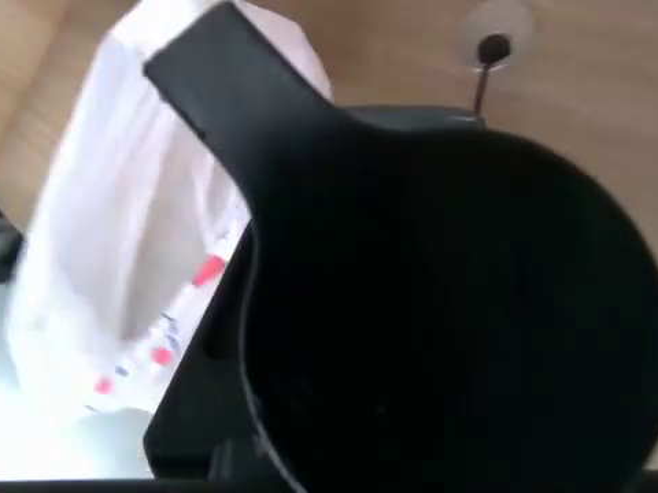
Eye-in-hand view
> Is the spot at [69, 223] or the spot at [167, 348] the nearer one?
the spot at [167, 348]
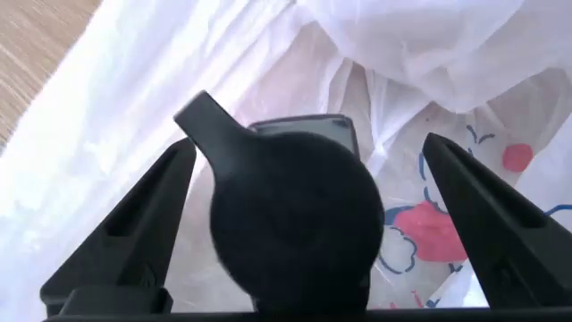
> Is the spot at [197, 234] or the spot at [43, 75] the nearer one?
the spot at [197, 234]
